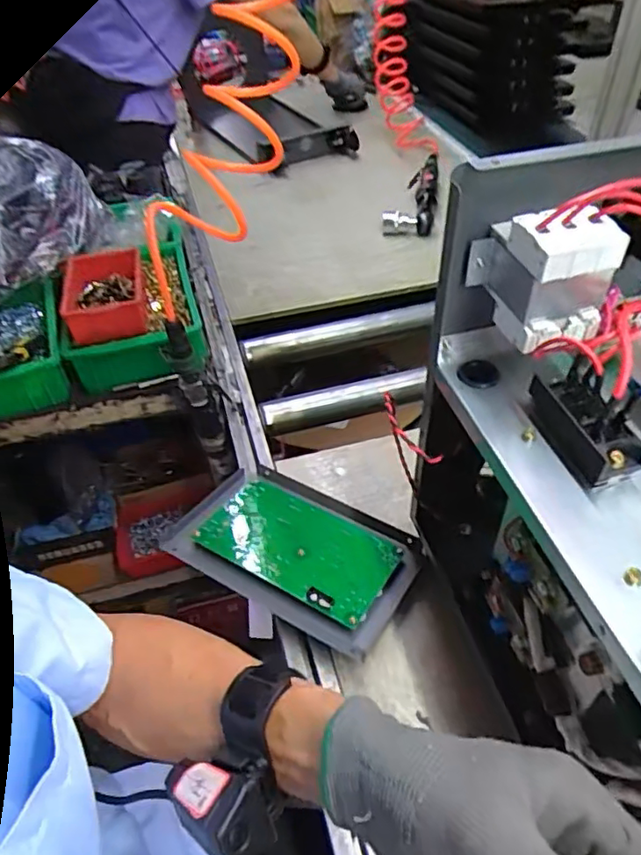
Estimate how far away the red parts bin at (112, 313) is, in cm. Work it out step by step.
Edge pixels: (105, 250), (104, 343)
True size ≈ 12.2 cm
Apparent size = √((105 - 104)² + (343 - 250)²) = 93 px
Focal length ≈ 590 px
Distance from the camera = focal length · true size / apparent size = 590 · 12.2 / 93 = 77.4 cm
